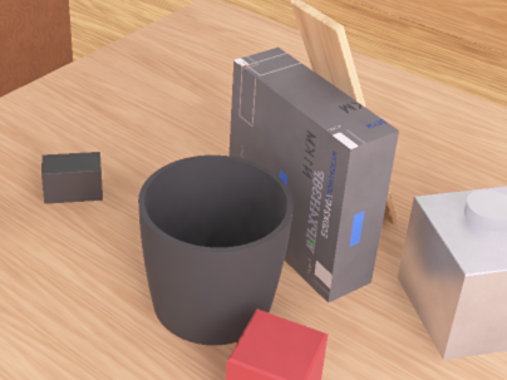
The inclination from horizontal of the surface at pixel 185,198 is 86°.
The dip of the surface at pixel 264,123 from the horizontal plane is 90°.
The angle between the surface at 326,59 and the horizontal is 66°.
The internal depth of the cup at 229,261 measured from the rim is 70 mm.
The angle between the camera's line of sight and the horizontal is 38°.
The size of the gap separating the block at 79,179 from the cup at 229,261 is 81 mm.
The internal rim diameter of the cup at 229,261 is 80 mm.
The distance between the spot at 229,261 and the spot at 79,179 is 175 mm.
